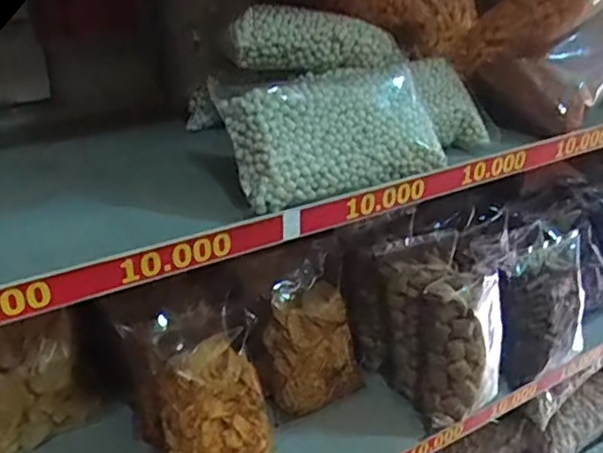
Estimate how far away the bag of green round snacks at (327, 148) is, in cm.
60.0
